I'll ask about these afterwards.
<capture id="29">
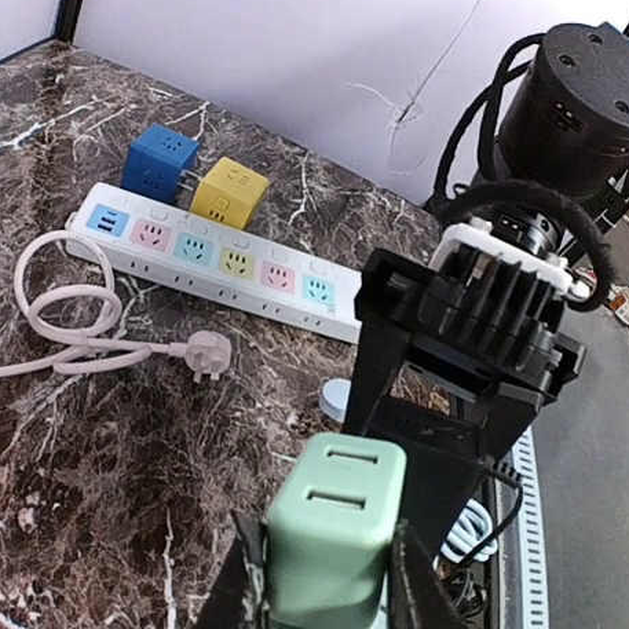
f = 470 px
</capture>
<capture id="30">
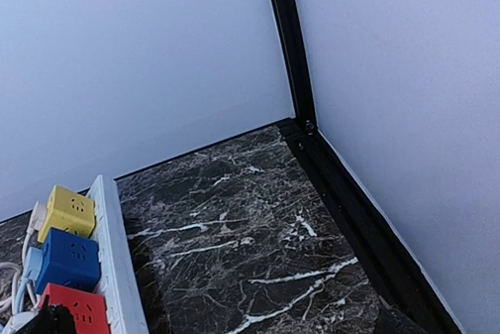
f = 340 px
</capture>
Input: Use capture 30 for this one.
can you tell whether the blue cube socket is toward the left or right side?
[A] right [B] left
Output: B
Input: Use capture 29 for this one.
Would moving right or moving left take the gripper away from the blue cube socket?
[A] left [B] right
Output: B
